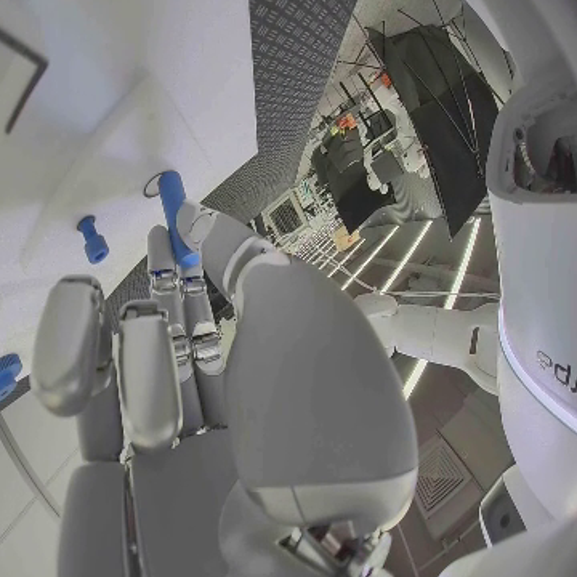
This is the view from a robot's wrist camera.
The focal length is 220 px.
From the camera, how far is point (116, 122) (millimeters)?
Approximately 57 mm.

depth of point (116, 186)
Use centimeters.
It's roughly 8.5 cm from the lens.

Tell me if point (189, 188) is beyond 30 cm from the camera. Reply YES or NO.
NO.

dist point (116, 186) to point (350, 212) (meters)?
Around 3.070 m.

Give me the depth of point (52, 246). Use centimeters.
Somewhere near 6.8 cm.

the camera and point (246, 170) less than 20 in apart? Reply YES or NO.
YES.

